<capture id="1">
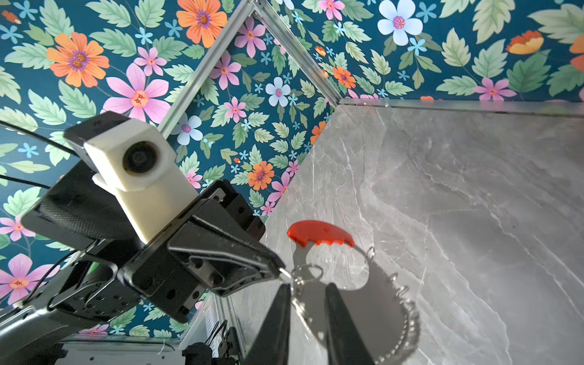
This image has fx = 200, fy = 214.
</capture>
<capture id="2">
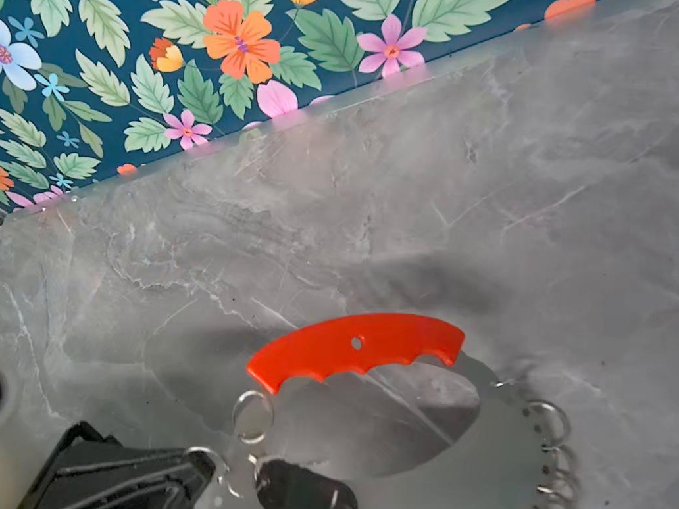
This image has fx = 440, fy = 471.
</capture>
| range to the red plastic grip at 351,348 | 23.1 cm. |
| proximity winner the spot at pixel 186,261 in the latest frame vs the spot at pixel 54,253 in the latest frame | The spot at pixel 186,261 in the latest frame. |
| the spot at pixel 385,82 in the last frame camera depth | 43.5 cm. |
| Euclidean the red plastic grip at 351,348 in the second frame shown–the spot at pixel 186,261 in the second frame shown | 25.3 cm. |
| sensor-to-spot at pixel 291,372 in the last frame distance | 22.4 cm. |
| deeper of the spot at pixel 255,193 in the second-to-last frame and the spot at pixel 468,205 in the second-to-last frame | The spot at pixel 255,193 in the second-to-last frame. |
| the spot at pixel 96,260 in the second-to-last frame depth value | 18.4 cm. |
